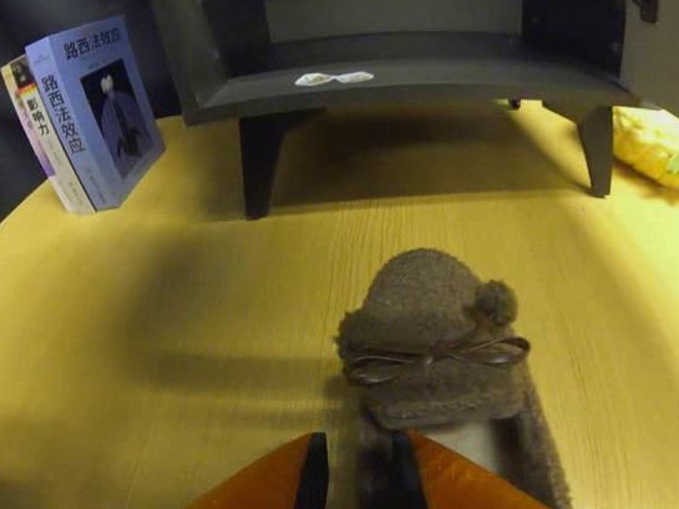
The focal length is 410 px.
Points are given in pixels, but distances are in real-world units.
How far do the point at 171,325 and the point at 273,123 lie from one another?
203mm

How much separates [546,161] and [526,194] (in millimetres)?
84

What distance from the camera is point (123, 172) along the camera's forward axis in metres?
0.442

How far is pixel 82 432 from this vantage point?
20.1 centimetres

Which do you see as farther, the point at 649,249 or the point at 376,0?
the point at 376,0

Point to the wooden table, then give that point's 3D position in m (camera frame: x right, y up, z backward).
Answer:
(111, 364), at (-0.159, -0.085, -0.242)

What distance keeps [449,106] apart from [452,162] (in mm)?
169

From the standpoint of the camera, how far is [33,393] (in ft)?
0.730

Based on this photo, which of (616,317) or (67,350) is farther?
(67,350)

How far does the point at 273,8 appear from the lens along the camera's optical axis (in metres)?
0.445

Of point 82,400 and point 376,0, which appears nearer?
point 82,400

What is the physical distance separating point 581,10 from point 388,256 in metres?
0.338

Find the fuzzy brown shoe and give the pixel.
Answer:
(437, 351)

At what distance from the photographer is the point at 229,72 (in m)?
0.323

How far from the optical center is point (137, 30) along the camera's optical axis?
0.522 metres

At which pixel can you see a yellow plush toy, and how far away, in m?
(672, 152), 0.269 m

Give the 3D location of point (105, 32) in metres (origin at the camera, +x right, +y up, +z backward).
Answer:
(-0.294, 0.318, -0.373)

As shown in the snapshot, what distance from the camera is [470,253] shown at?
0.285 metres

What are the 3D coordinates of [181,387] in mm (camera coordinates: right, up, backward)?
(-98, -93, -226)

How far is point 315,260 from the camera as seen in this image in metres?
0.299
